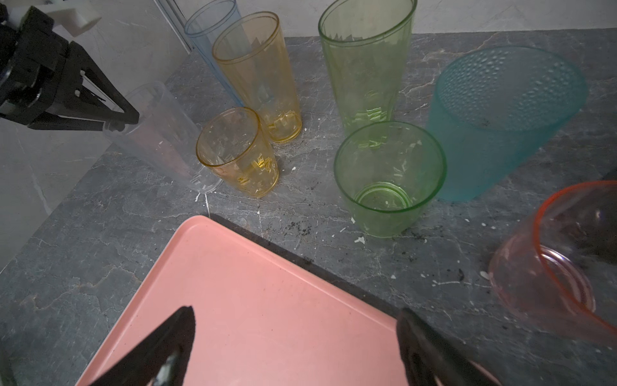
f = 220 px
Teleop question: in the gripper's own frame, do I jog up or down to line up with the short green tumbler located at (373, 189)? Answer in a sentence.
For pointing at the short green tumbler located at (373, 189), the required vertical shift in gripper coordinates is down.
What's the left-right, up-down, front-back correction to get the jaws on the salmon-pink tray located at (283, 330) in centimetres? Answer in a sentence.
Seen from the gripper's frame, the fingertips reach the salmon-pink tray by moving 0.9 centimetres to the left, 13.0 centimetres down and 7.7 centimetres forward.
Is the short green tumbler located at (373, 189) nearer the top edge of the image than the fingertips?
Yes.
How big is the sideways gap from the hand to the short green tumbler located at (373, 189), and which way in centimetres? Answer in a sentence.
Seen from the wrist camera, the short green tumbler located at (373, 189) is offset from the fingertips by 9.9 centimetres to the right.
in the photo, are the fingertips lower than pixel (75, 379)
No.
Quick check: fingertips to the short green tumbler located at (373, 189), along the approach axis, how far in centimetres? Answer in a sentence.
The remaining forward travel before the fingers are even with the short green tumbler located at (373, 189) is 17.2 centimetres.
